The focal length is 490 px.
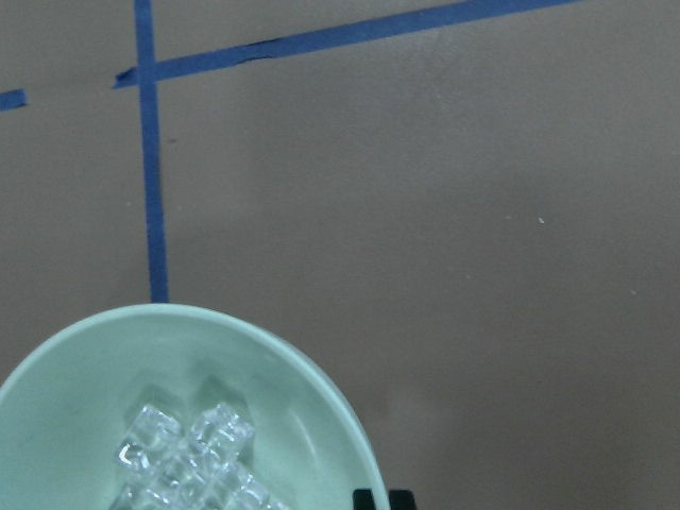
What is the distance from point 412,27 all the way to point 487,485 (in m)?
0.212

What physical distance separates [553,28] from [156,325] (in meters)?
0.214

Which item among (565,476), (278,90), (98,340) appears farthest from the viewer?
(278,90)

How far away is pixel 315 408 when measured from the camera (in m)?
0.196

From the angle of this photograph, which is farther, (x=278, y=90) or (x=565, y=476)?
(x=278, y=90)

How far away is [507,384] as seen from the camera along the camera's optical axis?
0.217m

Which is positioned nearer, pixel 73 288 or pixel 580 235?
pixel 580 235

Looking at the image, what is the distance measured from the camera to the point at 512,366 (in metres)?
0.217

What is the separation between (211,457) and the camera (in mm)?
195

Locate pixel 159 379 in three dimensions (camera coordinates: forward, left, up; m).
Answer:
(0.195, 0.072, -0.050)

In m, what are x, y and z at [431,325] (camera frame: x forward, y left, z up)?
(0.224, -0.041, -0.033)

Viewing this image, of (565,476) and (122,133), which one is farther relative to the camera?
(122,133)

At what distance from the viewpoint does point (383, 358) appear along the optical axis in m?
0.227

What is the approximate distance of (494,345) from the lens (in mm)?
219

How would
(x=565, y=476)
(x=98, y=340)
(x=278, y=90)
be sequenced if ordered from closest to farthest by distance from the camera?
(x=98, y=340), (x=565, y=476), (x=278, y=90)

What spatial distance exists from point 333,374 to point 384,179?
0.095 metres

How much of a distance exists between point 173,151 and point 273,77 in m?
0.063

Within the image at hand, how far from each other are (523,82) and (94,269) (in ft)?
0.752

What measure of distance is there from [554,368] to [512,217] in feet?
0.224

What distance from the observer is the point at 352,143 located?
23.5 cm

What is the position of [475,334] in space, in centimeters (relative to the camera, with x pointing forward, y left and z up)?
(22.0, -6.0, -3.6)

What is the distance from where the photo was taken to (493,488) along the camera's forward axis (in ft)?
0.705

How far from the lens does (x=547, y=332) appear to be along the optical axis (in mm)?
215
